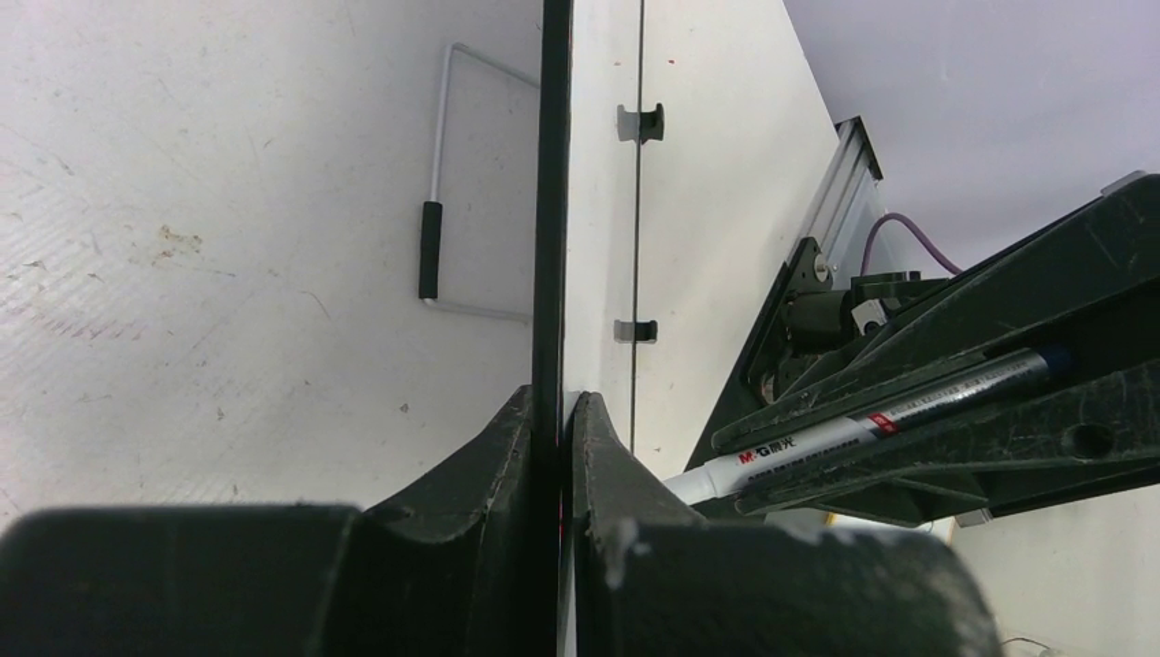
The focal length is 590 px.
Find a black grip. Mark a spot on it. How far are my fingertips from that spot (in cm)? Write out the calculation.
Where the fingertips would meet: at (556, 403), depth: about 14.9 cm
Black grip: at (432, 208), depth: about 32.7 cm
Ahead = object depth - fingertip depth = 32.7 - 14.9 = 17.8 cm
Right of the fingertips: about -7.4 cm
Down from the fingertips: about -8.7 cm
Distance = sqrt(ahead^2 + right^2 + down^2) = sqrt(17.8^2 + (-7.4)^2 + (-8.7)^2) = 21.1 cm
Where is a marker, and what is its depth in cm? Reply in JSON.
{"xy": [1000, 377], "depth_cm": 14.7}
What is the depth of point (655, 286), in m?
0.46
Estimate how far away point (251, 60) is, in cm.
26.6
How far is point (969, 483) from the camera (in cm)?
17.3
